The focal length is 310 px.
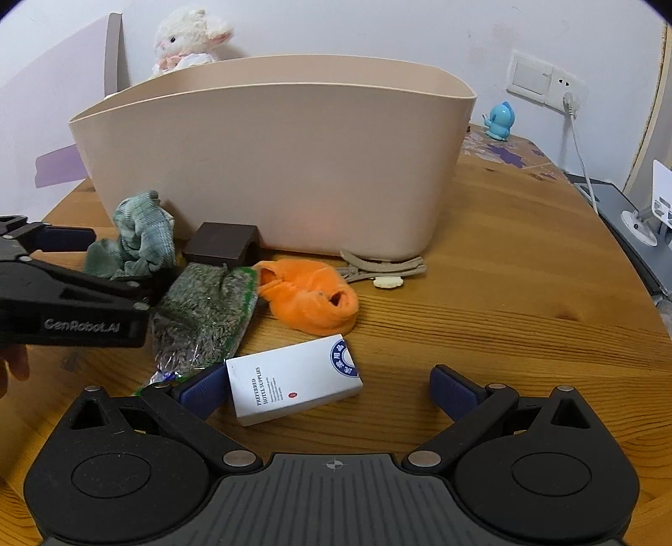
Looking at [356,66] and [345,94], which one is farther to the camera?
[356,66]

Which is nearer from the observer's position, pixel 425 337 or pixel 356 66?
pixel 425 337

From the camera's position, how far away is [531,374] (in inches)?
6.15

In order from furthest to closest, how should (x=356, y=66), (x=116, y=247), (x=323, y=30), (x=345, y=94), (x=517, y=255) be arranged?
(x=323, y=30) > (x=356, y=66) > (x=517, y=255) > (x=116, y=247) > (x=345, y=94)

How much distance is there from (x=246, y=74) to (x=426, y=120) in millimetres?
268

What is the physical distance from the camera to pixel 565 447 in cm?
5.0

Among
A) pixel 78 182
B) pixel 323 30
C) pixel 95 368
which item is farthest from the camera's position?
pixel 78 182

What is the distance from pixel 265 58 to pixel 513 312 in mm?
344

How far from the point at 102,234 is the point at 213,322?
201 millimetres

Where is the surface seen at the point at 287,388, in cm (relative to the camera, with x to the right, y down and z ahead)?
(-2.2, 4.2, 13.6)

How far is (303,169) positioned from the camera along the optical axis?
156 mm

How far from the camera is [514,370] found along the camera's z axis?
159mm

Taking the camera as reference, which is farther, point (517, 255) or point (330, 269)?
point (517, 255)

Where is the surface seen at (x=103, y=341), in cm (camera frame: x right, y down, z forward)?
(-9.6, 1.9, 10.2)

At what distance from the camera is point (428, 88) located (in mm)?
248

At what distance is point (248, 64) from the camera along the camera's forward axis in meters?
0.271

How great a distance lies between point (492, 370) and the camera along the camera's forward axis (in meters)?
0.159

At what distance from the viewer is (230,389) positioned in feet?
0.459

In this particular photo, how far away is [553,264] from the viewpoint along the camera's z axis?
225 millimetres

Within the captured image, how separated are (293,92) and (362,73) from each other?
0.669 feet

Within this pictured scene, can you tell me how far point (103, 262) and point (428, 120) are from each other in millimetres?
219

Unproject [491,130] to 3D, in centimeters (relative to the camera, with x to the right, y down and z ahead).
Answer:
(27.1, -28.7, 44.6)

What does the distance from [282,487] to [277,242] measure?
0.564 ft
